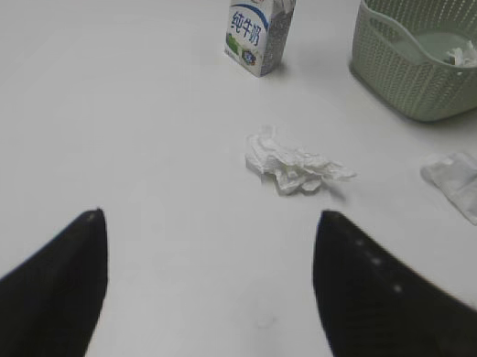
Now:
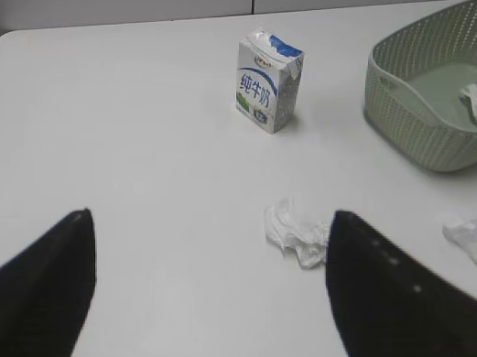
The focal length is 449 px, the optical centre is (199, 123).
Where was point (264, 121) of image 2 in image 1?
[252, 62]
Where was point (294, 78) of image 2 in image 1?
[286, 13]
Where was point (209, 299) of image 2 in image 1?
[184, 213]
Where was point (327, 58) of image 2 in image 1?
[317, 17]
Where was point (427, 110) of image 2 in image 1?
[413, 47]
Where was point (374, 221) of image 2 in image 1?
[354, 158]
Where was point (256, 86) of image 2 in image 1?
[248, 24]
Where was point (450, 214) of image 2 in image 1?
[429, 157]
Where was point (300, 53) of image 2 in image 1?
out of view
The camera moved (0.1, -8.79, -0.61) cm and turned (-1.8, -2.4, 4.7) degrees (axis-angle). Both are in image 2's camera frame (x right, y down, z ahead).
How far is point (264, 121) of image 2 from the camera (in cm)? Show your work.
In image 1: (252, 62)
Lens distortion: small
Without the rotation = (252, 62) rotated by (1.8, 2.4, -4.7) degrees = (266, 42)
Shift in y = 42 - 121 = -79 px
Pixels from centre = 42 - 123 = -81 px
Depth = (focal length * move down - pixels from centre * move ahead) / shift = (449 * (-8.79) - (-81) * (-0.61)) / (-79) = (-3946.71 - 49.41) / (-79) = -3996.12 / (-79) = 50.6 cm
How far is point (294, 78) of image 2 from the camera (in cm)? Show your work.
In image 1: (286, 13)
Lens distortion: small
Without the rotation = (286, 13) rotated by (1.8, 2.4, -4.7) degrees = (296, -11)
Shift in y = -11 - 78 = -89 px
Pixels from centre = -11 - 123 = -134 px
Depth = (focal length * move down - pixels from centre * move ahead) / shift = (449 * (-8.79) - (-134) * (-0.61)) / (-89) = (-3946.71 - 81.74) / (-89) = -4028.45 / (-89) = 45.3 cm
